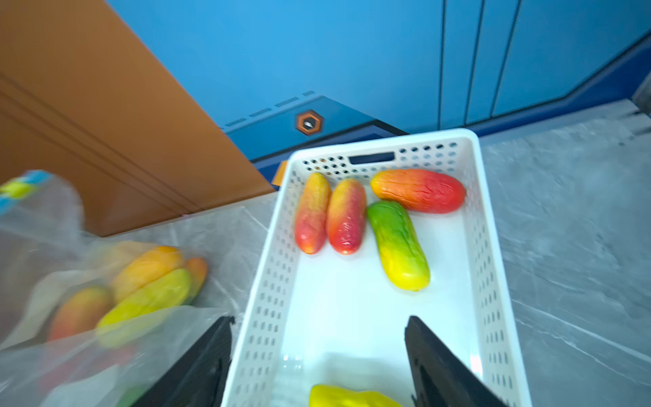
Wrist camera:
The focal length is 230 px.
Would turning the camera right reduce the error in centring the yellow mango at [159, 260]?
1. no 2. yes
1. no
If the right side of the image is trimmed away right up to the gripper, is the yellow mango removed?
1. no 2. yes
1. no
